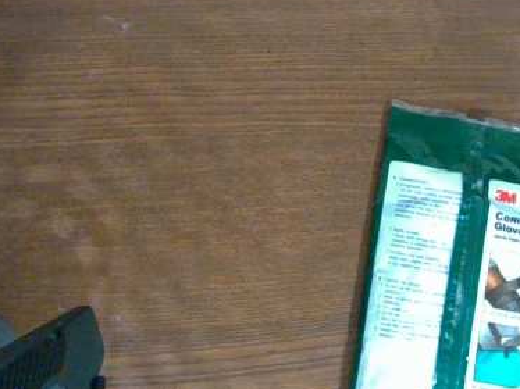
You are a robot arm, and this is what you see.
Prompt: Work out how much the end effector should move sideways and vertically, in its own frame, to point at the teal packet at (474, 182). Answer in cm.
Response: Right 10.4 centimetres, down 7.5 centimetres

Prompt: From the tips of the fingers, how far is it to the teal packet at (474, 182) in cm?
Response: Roughly 24.6 centimetres

